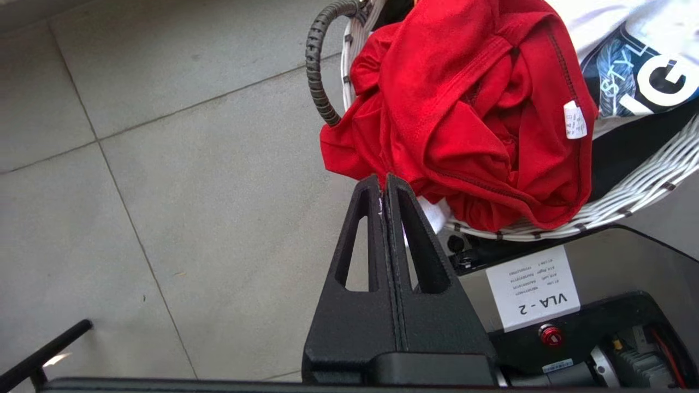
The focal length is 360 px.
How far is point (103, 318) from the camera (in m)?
0.756
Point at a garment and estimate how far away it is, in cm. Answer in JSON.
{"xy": [463, 109], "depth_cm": 25.9}
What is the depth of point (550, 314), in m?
0.464
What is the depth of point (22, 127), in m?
0.686
